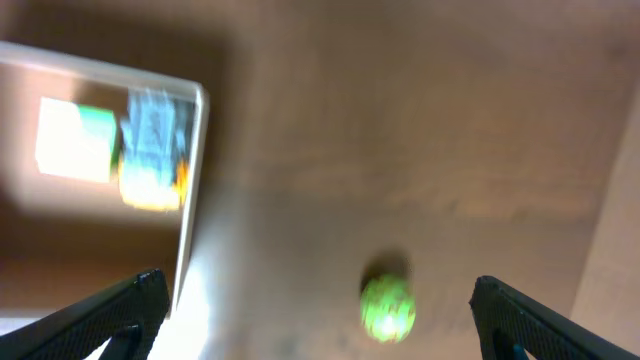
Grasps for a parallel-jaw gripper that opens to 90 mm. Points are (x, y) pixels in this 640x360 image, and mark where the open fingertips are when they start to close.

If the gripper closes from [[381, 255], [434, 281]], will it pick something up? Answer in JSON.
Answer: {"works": false, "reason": "misses"}

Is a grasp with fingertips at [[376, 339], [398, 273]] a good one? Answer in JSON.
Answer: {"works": true}

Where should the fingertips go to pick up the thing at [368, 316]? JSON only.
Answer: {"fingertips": [[366, 331], [406, 279]]}

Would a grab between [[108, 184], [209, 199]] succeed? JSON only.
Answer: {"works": true}

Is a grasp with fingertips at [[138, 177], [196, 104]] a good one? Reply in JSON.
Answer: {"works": false, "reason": "too_narrow"}

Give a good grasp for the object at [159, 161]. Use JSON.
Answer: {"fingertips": [[117, 150], [214, 131]]}

